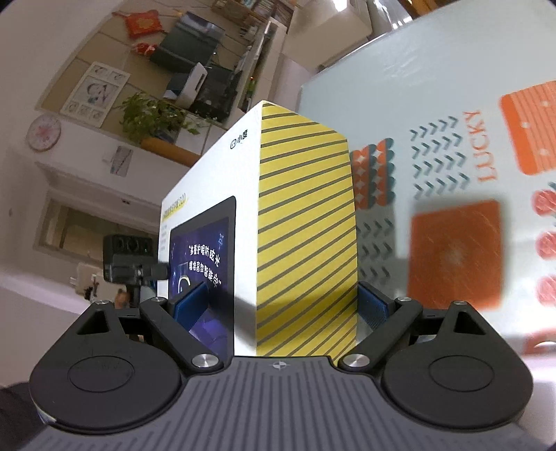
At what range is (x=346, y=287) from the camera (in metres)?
0.123

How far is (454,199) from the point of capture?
21.6cm

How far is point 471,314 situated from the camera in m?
0.070

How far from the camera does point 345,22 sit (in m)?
1.387

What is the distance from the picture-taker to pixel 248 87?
2334mm

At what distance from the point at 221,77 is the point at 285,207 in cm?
281.5

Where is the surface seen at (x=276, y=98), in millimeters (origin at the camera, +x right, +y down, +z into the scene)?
(-59, -1295, 2427)

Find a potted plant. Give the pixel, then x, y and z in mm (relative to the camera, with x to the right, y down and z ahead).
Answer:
(153, 115), at (-1049, -894, 1788)

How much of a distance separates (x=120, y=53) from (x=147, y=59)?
1.064ft

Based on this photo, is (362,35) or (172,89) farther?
(172,89)

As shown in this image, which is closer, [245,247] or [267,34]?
[245,247]

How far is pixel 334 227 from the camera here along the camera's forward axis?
0.124 meters

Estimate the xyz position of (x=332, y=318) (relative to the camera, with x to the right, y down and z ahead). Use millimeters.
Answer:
(24, 45, 116)

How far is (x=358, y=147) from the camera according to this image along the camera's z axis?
0.342m

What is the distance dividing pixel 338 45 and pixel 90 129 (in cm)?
217.6

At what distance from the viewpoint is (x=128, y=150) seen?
1.876 metres

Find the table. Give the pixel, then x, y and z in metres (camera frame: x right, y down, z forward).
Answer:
(434, 104), at (0.189, -0.148, 0.254)

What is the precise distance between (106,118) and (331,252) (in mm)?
2480
